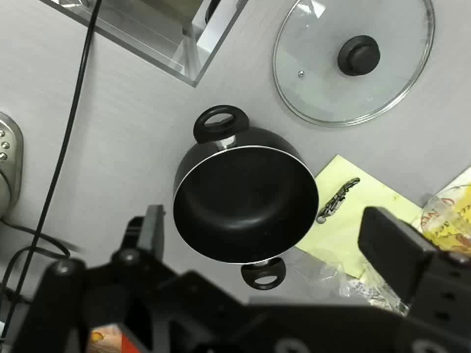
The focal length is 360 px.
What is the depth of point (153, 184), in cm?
69.6
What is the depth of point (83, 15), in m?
0.547
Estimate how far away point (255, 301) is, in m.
0.881
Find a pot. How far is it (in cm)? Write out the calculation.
Pixel: (243, 201)
Edges: (183, 158), (304, 235)
Size in the image = √((304 - 183)² + (235 - 158)²) = 143 px
Real size ≈ 25.6 cm
Depth = focal length × real size / size in the image = 360 × 25.6 / 143 = 64.4 cm
